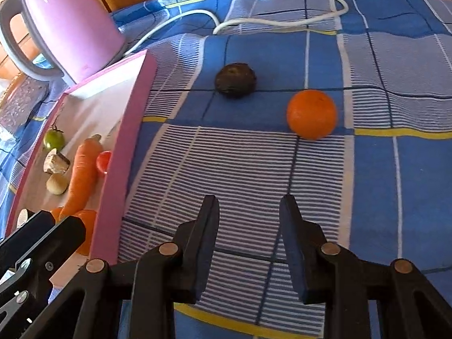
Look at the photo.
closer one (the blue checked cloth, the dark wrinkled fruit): the blue checked cloth
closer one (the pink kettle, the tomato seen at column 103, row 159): the tomato
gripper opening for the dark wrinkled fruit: 4.0 cm
